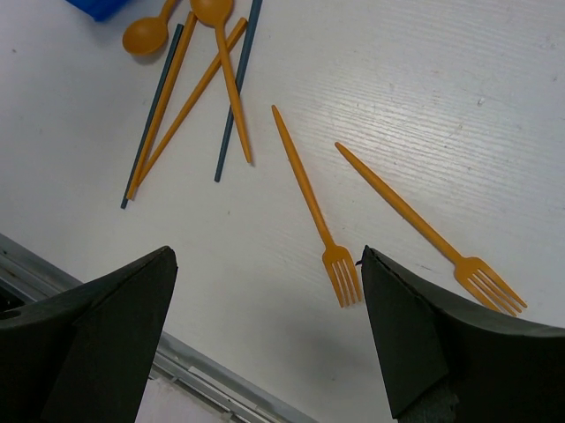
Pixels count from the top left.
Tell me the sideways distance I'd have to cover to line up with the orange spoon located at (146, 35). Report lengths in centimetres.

left 12.5 cm

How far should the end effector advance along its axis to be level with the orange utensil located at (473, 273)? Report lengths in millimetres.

about 46 mm

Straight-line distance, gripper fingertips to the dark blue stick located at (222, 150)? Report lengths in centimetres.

about 18.6 cm

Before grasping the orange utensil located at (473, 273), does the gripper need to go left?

no

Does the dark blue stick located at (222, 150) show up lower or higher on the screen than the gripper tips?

higher

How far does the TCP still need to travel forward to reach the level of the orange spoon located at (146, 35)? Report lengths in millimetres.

about 255 mm

